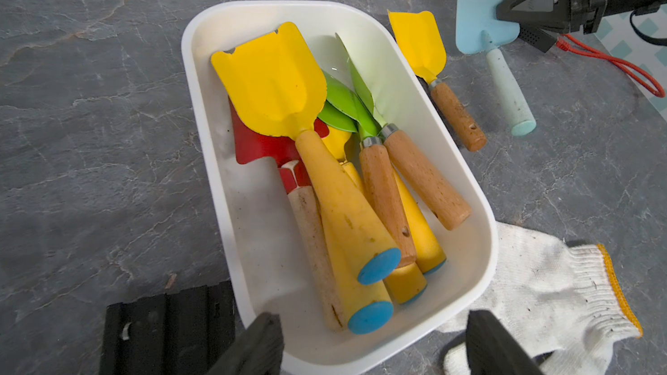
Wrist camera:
Question: If I'm the end effector, what's the offset to the white storage box at (x=261, y=5) from my fingertips?
Answer: Left: 3.3 inches, up: 3.2 inches and forward: 7.7 inches.

